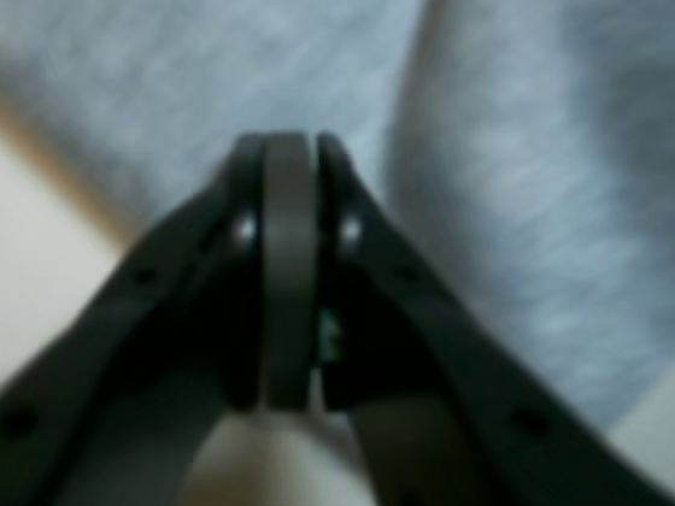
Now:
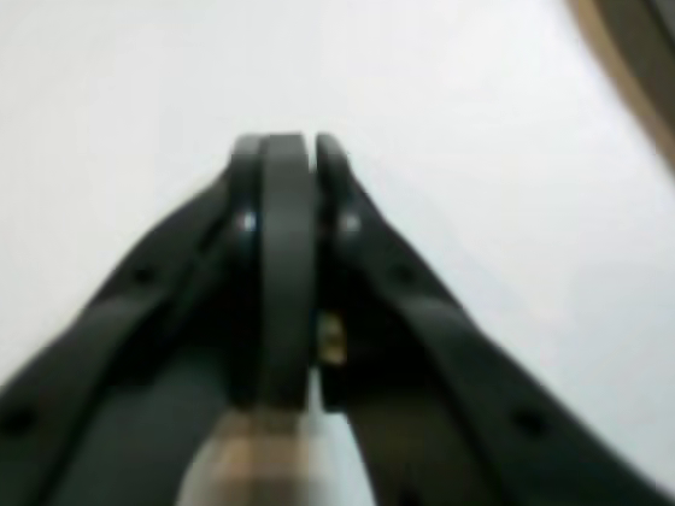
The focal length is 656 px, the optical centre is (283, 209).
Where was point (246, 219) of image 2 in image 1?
on the gripper
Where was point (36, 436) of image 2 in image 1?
on the gripper
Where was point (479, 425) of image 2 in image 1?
on the gripper
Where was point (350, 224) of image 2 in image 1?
on the gripper
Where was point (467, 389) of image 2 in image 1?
on the gripper
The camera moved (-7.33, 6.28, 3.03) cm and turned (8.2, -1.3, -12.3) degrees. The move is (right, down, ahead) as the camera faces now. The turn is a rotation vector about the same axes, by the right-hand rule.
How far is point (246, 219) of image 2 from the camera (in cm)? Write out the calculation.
Match in image 1: it moves with the camera, so can't triangulate
Depth by eye ≈ 9.5 cm
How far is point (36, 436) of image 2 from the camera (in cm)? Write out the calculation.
Match in image 1: it moves with the camera, so can't triangulate
Depth by eye ≈ 6.0 cm
